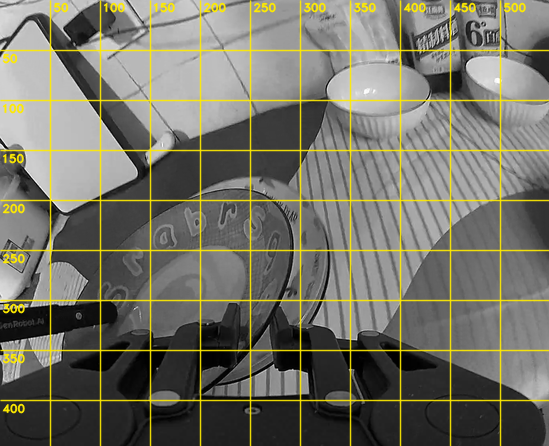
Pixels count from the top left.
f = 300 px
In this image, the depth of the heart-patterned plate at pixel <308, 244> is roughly 9.1 in.
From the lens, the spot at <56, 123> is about 15.5 in away.
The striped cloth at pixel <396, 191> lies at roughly 10.9 in from the camera.
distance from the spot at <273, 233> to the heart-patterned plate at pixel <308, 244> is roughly 2.1 in
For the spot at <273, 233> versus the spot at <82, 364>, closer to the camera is the spot at <82, 364>.
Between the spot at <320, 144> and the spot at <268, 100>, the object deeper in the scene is the spot at <268, 100>.
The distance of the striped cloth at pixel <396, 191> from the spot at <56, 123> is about 20.6 in.
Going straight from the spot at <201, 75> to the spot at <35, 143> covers 13.5 in.
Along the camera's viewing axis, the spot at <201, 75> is 16.1 in out.
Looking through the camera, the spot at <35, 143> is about 16.4 in away.
